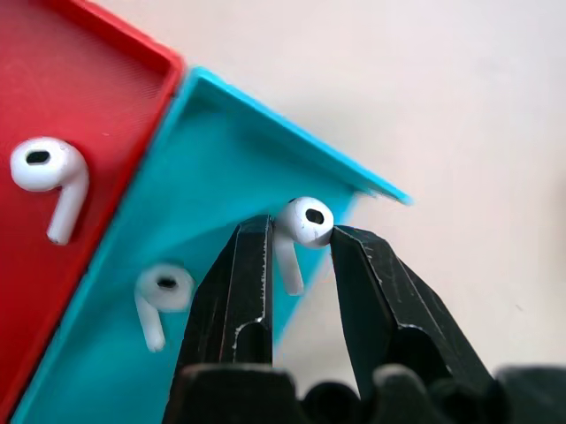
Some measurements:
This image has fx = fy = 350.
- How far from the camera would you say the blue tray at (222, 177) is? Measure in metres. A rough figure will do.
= 0.11
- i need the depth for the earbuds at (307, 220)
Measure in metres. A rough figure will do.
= 0.10
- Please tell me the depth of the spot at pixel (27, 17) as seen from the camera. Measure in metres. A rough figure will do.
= 0.09
